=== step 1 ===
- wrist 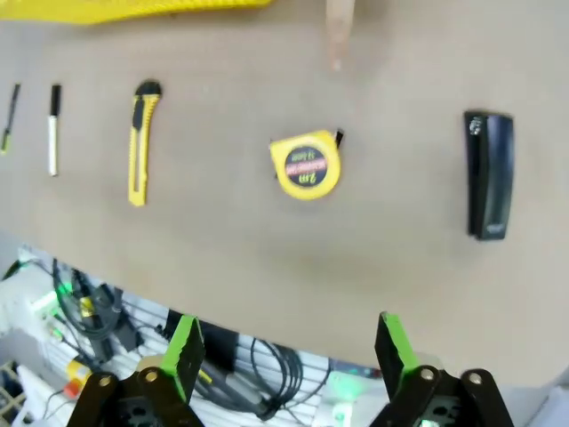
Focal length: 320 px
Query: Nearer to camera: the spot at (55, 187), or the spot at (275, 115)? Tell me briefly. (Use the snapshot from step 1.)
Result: Should be the spot at (275, 115).
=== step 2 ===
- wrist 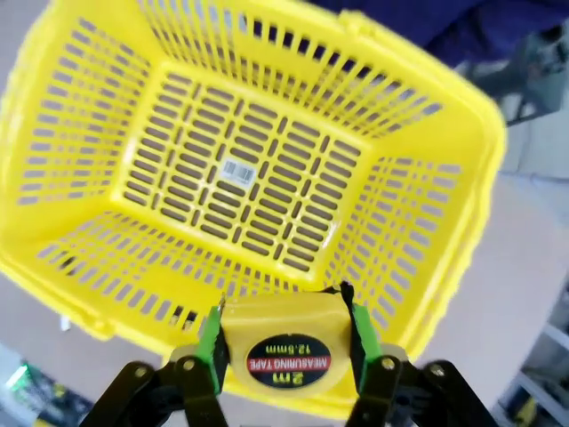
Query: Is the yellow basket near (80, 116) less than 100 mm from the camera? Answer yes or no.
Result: no
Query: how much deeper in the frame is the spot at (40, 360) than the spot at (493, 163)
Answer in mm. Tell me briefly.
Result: The spot at (40, 360) is 301 mm farther back.
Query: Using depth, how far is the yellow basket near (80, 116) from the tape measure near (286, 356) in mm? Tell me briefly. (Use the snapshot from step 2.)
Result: Around 287 mm, point to point.
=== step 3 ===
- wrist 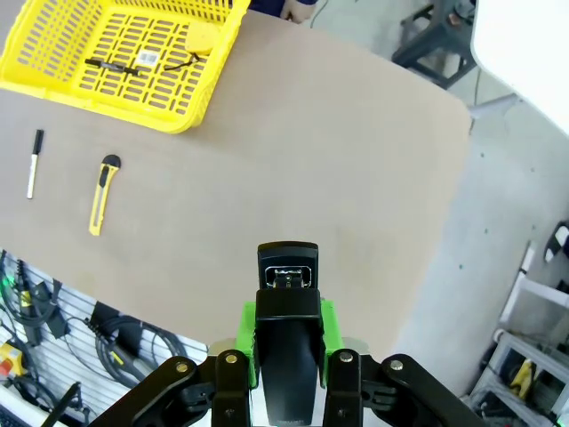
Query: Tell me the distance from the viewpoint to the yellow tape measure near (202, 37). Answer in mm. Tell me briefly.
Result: Depth: 442 mm.
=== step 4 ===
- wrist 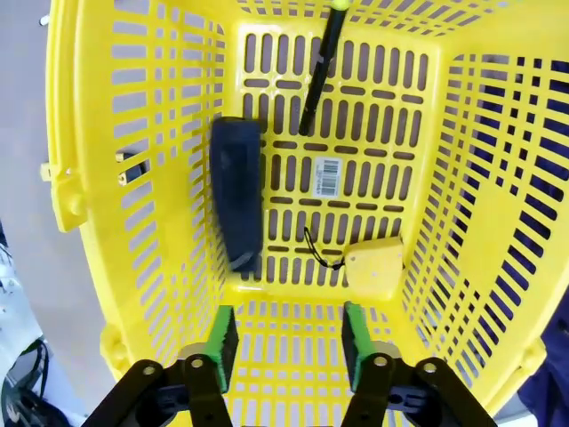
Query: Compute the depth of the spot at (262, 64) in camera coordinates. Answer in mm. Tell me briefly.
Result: Looks like 216 mm.
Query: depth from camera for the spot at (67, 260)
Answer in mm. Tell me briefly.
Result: It's roughly 323 mm from the lens.
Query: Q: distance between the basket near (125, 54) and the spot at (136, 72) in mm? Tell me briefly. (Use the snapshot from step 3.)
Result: My estimate is 47 mm.
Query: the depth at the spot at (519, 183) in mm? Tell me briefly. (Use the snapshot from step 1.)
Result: Looks like 213 mm.
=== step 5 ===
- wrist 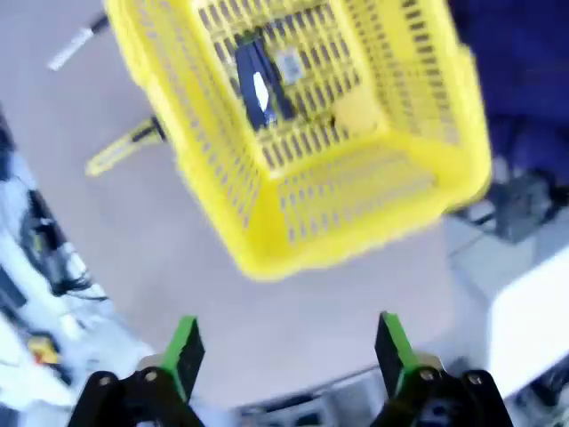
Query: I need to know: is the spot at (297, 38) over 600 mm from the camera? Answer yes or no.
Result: no
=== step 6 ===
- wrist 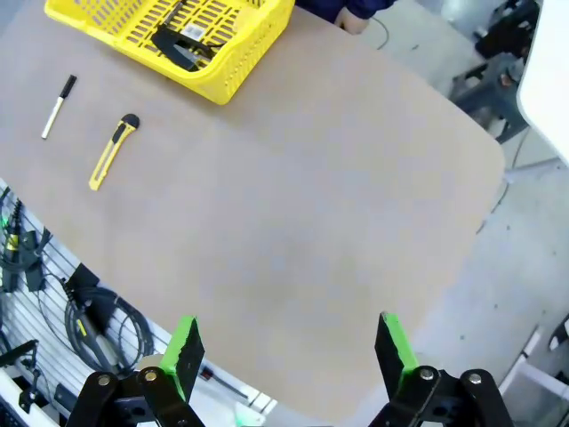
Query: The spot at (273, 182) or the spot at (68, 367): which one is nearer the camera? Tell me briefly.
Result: Pretty sure it's the spot at (273, 182).
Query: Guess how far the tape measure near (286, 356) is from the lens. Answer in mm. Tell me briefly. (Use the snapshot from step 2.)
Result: About 128 mm.
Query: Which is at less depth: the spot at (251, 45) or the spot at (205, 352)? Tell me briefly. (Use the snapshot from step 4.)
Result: It's the spot at (205, 352).
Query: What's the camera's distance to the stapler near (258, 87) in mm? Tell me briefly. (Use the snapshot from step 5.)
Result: Its depth is about 339 mm.
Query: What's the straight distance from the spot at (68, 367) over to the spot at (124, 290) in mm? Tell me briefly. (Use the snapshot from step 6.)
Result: Best guess: 324 mm.
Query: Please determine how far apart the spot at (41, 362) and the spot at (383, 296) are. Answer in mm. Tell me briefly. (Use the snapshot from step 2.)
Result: Roughly 650 mm.
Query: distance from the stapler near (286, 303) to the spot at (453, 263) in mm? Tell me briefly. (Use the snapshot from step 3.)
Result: approx 1402 mm
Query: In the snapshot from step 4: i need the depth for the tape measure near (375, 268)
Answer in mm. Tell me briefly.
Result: That's 277 mm.
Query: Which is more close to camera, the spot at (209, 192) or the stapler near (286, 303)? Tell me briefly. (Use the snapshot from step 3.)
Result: The closer one is the stapler near (286, 303).
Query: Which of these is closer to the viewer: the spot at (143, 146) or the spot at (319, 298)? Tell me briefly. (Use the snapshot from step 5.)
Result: Looks like the spot at (143, 146).
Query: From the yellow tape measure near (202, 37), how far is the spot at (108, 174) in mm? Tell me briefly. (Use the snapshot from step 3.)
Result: Around 268 mm, point to point.
